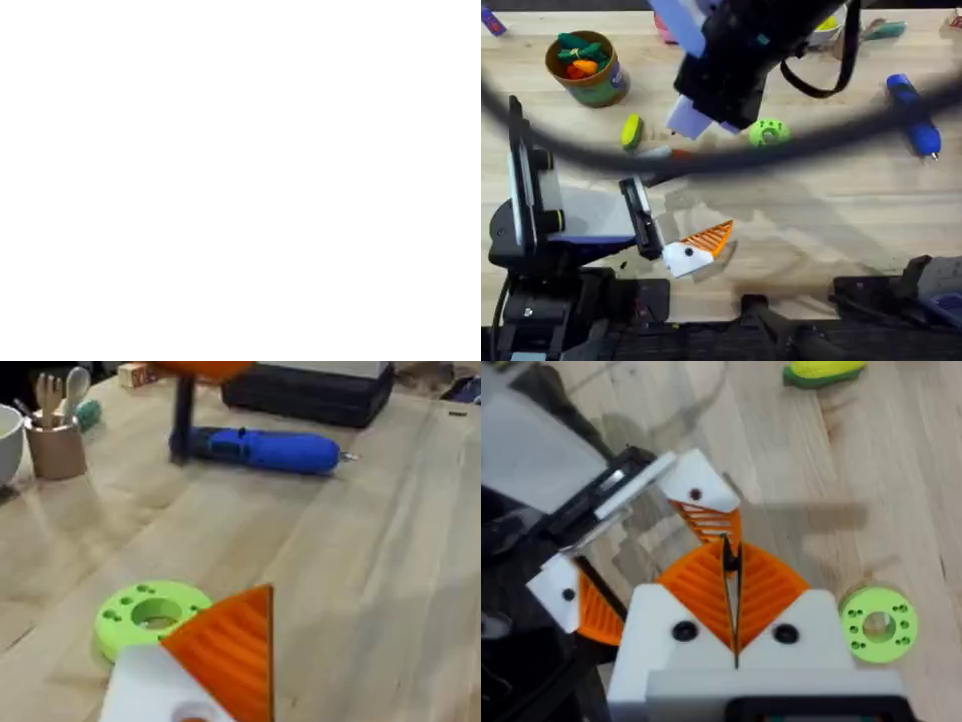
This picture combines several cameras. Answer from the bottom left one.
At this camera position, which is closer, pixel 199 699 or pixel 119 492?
pixel 199 699

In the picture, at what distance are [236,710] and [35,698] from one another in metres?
0.27

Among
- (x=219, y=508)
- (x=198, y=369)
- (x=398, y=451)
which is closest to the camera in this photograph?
(x=198, y=369)

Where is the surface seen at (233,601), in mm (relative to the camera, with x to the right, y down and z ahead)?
(-2, 19, 176)

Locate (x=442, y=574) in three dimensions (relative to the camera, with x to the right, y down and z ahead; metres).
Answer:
(0.183, 0.030, 0.492)

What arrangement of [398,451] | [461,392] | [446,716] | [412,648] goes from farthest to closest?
[461,392], [398,451], [412,648], [446,716]

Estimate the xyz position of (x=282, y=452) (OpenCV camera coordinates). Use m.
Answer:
(0.050, -0.102, 0.645)

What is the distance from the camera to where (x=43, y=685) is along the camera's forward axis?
0.38 metres

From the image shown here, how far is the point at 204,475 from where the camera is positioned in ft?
2.17

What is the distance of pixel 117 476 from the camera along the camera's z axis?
0.66 metres

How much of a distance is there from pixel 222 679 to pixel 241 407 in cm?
75.6

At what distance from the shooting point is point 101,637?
1.283 feet

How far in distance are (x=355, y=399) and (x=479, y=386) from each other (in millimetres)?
902

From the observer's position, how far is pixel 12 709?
360 mm

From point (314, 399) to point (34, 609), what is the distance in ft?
1.67

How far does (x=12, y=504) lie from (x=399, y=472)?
0.44m

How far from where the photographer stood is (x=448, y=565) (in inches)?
19.86

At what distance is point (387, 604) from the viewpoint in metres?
0.46

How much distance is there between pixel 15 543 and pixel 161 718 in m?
0.45

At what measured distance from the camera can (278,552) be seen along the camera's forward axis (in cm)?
52.0

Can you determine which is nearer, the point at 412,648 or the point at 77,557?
the point at 412,648

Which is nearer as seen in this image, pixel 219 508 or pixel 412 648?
pixel 412 648

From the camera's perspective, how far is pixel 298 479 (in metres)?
0.65
